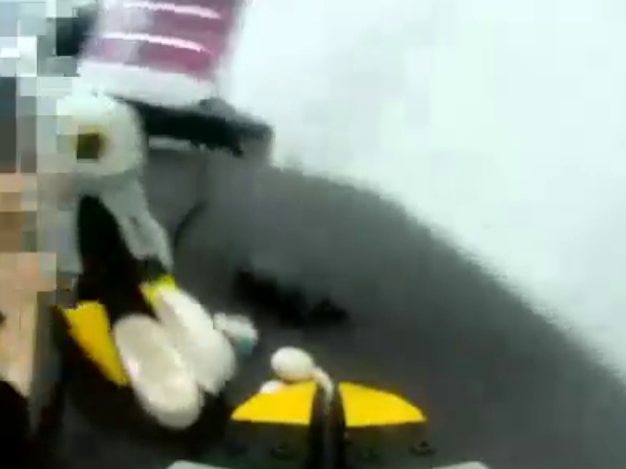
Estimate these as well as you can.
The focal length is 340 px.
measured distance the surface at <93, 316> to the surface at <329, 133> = 104.2 cm
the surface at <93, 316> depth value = 15.3 cm
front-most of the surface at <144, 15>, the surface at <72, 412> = the surface at <72, 412>
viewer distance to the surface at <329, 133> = 110.7 cm
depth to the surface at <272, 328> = 25.5 cm
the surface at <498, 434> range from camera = 20.5 cm
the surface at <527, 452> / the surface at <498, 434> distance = 3.2 cm
